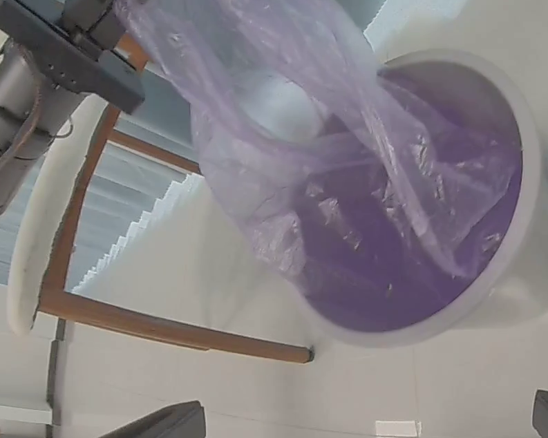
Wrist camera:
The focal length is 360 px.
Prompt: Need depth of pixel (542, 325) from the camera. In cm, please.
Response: About 31.0 centimeters.

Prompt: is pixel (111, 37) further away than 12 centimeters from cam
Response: Yes.

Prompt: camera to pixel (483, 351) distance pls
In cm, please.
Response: About 34.8 centimeters.

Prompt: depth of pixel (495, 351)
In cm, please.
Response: About 33.7 centimeters.

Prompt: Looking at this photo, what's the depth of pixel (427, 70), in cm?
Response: About 24.9 centimeters.

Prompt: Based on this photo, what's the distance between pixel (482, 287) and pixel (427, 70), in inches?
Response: About 6.7 inches.

